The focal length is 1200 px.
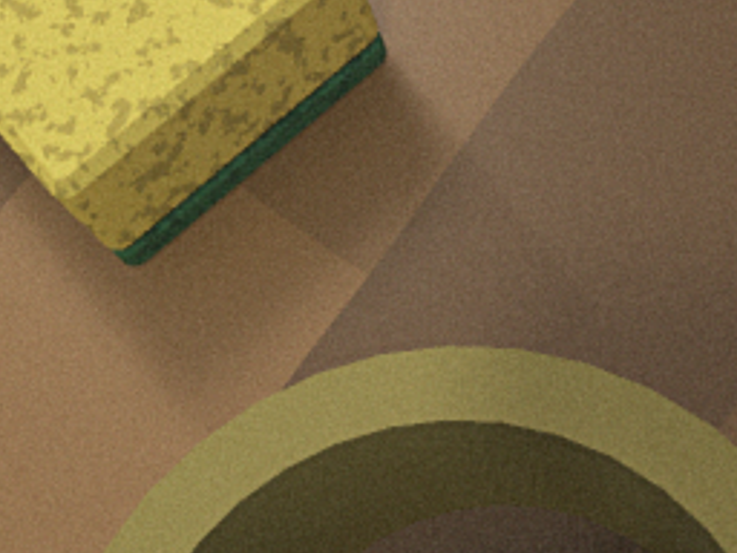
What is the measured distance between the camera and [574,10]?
0.696 ft

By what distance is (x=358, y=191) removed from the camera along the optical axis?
0.208 metres

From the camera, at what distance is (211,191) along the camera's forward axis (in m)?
0.209

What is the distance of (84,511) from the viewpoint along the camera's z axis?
197 millimetres

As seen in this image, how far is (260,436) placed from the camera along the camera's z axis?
0.143 metres

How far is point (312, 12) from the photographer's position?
194 millimetres

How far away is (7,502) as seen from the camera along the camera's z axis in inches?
7.89

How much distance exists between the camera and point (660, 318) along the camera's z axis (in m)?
0.187

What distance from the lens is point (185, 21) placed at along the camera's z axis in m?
0.193
